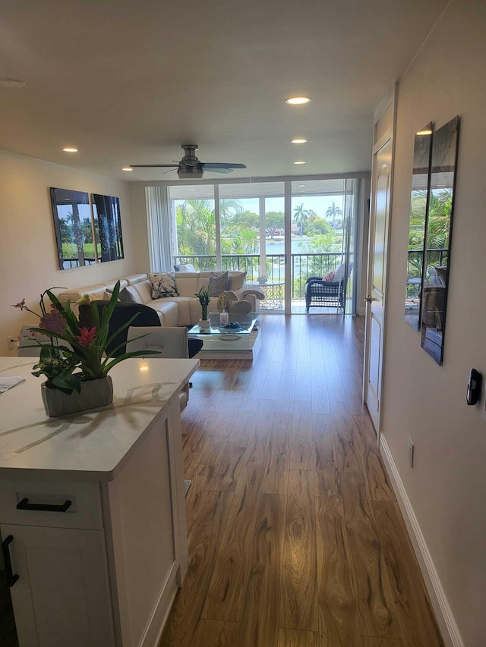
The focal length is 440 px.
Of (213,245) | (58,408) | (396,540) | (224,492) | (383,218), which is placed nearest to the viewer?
(58,408)

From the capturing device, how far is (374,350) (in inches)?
132

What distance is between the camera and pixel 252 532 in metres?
2.21

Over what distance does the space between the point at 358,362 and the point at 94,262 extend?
3.84 metres

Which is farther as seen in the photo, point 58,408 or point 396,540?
point 396,540

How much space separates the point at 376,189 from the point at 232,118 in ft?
4.03

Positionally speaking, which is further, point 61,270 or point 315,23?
point 61,270

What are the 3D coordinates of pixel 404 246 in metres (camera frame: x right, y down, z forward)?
(0.87, -0.41, 2.37)

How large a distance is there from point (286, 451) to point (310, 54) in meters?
2.33

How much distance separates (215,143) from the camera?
438cm

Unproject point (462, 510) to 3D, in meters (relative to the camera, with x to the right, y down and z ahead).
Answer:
(0.72, 0.61, 1.44)

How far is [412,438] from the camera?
217cm

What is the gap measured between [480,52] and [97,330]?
1.50m

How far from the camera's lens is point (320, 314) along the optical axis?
7660mm

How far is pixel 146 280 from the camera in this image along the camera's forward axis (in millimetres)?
7055

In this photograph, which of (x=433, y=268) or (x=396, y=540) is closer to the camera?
(x=433, y=268)

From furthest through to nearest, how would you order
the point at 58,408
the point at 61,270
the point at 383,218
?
the point at 61,270 > the point at 383,218 > the point at 58,408

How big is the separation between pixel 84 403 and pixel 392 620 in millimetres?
1423

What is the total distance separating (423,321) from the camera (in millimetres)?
1923

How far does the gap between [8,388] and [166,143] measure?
3261mm

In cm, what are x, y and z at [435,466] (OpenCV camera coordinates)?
(78, 57, 177)

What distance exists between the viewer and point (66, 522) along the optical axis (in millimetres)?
1175

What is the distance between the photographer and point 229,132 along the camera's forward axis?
12.7ft
